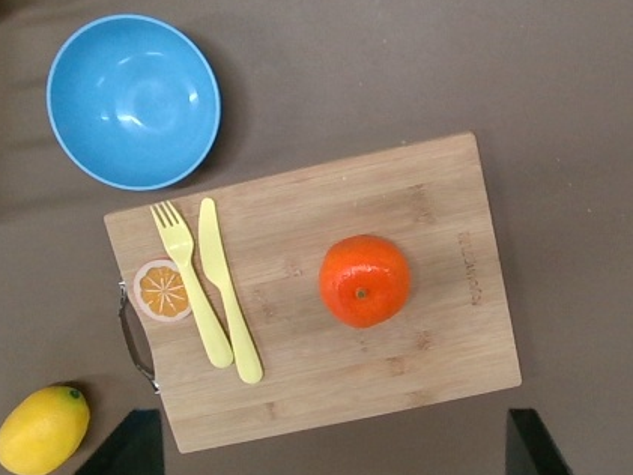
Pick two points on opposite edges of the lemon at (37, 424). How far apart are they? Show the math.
True size ≈ 6.4 cm
Edge pixels: (18, 405), (69, 456)
Size in pixels = sqrt((69 - 18)^2 + (456 - 405)^2) = 72 px
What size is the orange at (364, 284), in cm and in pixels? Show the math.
True size ≈ 7.4 cm
Edge pixels: (364, 235), (364, 326)
Size in pixels = 326 - 235 = 91 px
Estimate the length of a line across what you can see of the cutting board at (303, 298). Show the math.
True size ≈ 32.3 cm
Edge pixels: (145, 331), (498, 258)
Size in pixels = sqrt((498 - 145)^2 + (331 - 258)^2) = 360 px
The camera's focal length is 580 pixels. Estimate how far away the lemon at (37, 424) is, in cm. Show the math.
Distance = focal length * true size / size in pixels = 580 * 6.4 / 72 = 51.6 cm
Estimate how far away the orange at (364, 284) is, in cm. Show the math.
Distance = focal length * true size / size in pixels = 580 * 7.4 / 91 = 47.2 cm
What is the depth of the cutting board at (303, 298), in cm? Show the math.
Distance = focal length * true size / size in pixels = 580 * 32.3 / 360 = 52.0 cm
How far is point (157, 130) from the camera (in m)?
0.495
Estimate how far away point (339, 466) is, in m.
0.562
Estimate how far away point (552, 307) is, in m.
0.532
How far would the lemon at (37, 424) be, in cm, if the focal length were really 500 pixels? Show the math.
Distance = focal length * true size / size in pixels = 500 * 6.4 / 72 = 44.4 cm
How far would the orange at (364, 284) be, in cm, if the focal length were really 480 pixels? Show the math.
Distance = focal length * true size / size in pixels = 480 * 7.4 / 91 = 39.0 cm
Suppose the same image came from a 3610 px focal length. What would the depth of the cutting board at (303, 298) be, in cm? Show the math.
Distance = focal length * true size / size in pixels = 3610 * 32.3 / 360 = 323.9 cm
